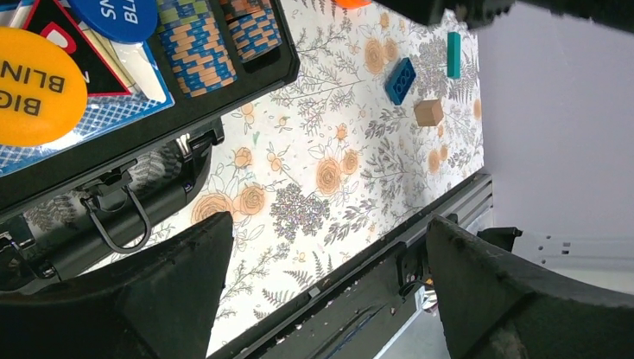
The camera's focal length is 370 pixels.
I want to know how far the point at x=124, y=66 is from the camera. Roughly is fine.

19 cm

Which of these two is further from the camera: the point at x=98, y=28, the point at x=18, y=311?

the point at x=98, y=28

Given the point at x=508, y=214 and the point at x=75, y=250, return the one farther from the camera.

the point at x=508, y=214

